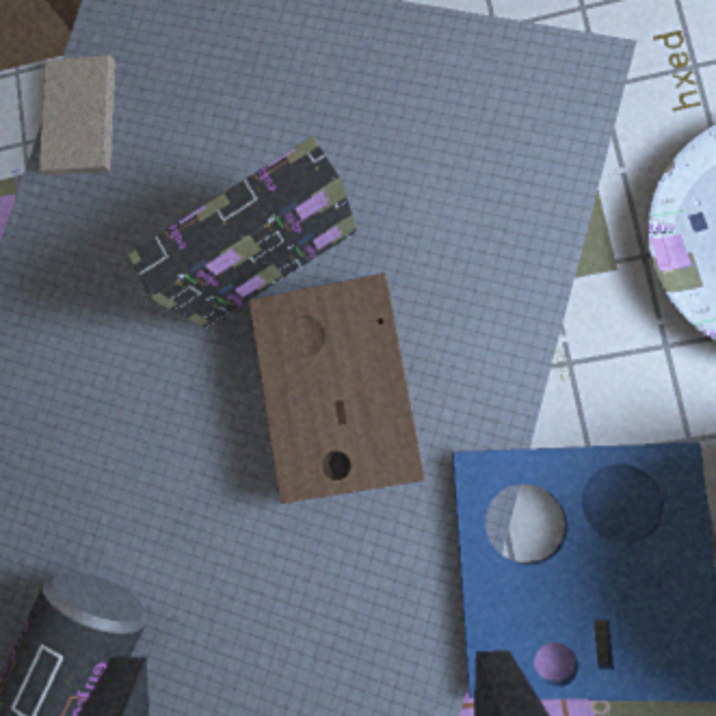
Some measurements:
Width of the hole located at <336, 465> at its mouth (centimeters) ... 2
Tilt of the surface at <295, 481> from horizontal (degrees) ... 0
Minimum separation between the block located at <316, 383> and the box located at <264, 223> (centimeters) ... 1
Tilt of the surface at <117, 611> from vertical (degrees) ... 1
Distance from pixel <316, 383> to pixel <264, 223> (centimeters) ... 10
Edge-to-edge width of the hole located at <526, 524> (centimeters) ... 5
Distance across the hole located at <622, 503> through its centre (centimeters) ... 5
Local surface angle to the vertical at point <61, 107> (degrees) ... 90
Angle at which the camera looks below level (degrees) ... 81
